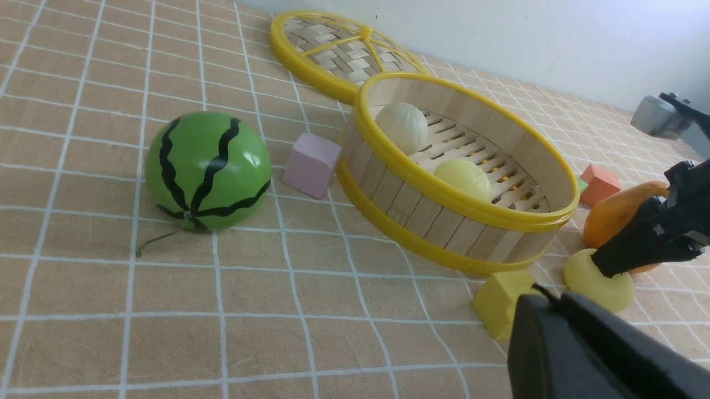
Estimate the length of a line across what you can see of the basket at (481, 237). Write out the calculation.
Actual size ≈ 19.3 cm
Edges: (349, 120), (555, 232)
Size in pixels = √((555 − 349)² + (232 − 120)²) = 234 px
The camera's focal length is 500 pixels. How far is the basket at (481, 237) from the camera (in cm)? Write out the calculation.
Depth = focal length × actual size / size in pixels = 500 × 19.3 / 234 = 41.2 cm
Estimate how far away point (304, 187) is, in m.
0.404
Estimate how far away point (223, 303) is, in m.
0.294
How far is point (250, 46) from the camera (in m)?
0.577
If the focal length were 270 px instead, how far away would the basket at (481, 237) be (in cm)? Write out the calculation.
Depth = focal length × actual size / size in pixels = 270 × 19.3 / 234 = 22.3 cm
